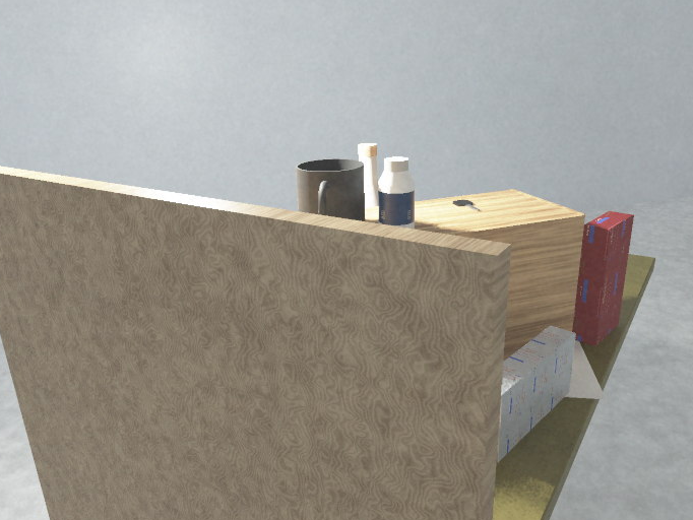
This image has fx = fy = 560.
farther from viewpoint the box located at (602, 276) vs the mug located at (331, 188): box
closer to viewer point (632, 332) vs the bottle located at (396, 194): bottle located at (396, 194)
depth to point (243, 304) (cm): 39
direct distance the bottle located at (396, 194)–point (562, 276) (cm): 28
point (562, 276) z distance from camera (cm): 78
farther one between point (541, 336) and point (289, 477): point (541, 336)
